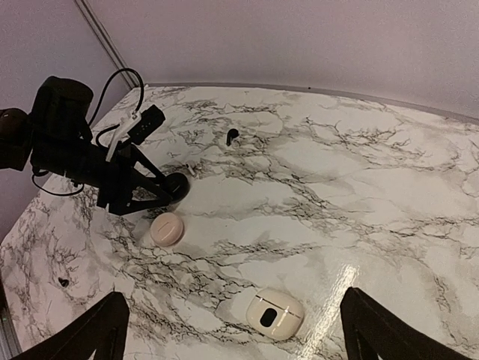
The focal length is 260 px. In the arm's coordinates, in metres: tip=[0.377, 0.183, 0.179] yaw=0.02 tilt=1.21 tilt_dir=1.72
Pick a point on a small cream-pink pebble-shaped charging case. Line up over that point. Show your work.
Small cream-pink pebble-shaped charging case: at (167, 226)
Going straight down, the gripper lands at: (289, 341)
Gap right in the image ≈ -0.143 m
Gap up in the image ≈ 0.152 m
Image right, in the arm's axes = (cos(yaw), sin(yaw)) = (cos(0.02), sin(0.02)) = (1.000, 0.020)
Image up, in the arm's axes = (-sin(yaw), cos(yaw)) = (-0.020, 1.000)
Move = gap right * image right + gap up * image up = -0.143 * (1.000, 0.020) + 0.152 * (-0.020, 1.000) = (-0.146, 0.149) m
Target = tip + move = (0.377, 0.183) + (-0.146, 0.149) = (0.231, 0.332) m
Length of the move = sqrt((-0.146)^2 + 0.149^2) = 0.209 m
Lined up before moving (within 0.02 m)? 0.209 >= 0.02, so no
